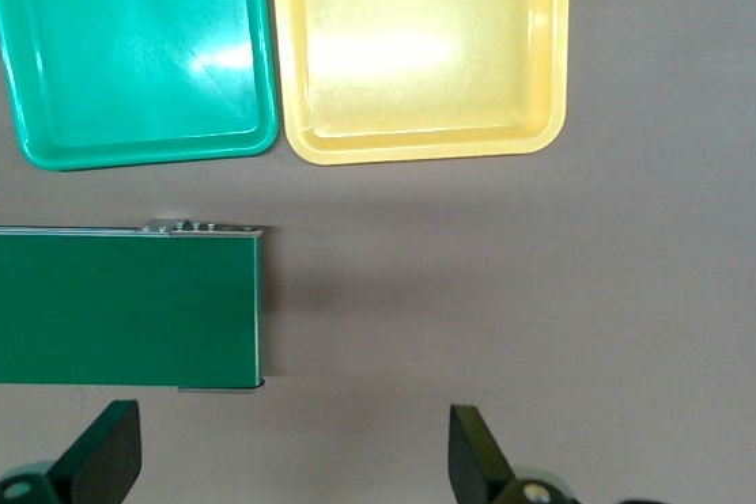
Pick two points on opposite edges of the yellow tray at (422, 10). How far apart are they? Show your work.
Actual span ~ 26.6 cm
Edge pixels: (278, 31), (566, 31)
Apparent span = 566 - 278 = 288 px
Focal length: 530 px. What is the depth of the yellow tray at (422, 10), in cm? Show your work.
Depth = focal length * actual span / apparent span = 530 * 26.6 / 288 = 49.0 cm
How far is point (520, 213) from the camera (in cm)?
54.1
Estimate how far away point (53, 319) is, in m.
0.493
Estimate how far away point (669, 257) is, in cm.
55.0
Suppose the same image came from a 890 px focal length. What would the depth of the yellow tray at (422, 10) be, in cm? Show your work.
Depth = focal length * actual span / apparent span = 890 * 26.6 / 288 = 82.2 cm
